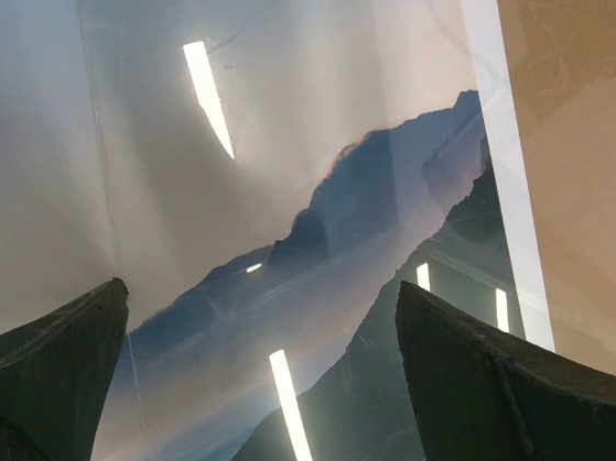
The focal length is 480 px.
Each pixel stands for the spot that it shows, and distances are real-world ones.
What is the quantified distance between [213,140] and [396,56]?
2.75 inches

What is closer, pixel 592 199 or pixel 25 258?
pixel 25 258

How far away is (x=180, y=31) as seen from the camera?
0.436 ft

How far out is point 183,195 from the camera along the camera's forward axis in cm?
14.7

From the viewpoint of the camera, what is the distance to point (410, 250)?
0.641 feet

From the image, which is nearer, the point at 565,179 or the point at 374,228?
the point at 374,228

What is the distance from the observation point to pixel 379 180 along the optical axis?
0.586ft

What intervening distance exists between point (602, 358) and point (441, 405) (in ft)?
0.71

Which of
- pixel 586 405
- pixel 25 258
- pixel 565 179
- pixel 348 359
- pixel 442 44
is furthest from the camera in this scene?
pixel 565 179

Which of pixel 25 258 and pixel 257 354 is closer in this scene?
pixel 25 258

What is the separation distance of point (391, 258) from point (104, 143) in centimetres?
11.5

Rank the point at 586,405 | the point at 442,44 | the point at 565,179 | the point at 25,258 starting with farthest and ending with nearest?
the point at 565,179 > the point at 442,44 > the point at 25,258 > the point at 586,405

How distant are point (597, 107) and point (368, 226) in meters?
0.12

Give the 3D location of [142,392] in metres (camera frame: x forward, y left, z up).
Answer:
(0.162, 0.058, -0.057)

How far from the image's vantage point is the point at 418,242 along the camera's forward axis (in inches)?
7.72

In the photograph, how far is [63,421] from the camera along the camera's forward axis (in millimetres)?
98

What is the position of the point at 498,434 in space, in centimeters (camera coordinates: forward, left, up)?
(8.7, -3.4, -3.6)

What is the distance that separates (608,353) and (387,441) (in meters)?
0.15

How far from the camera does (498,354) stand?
3.64 inches

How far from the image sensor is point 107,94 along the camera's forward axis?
12.9 centimetres

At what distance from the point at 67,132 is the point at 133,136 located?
0.02m

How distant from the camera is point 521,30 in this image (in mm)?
187

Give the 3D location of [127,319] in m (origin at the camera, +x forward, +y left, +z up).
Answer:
(0.146, 0.057, -0.028)
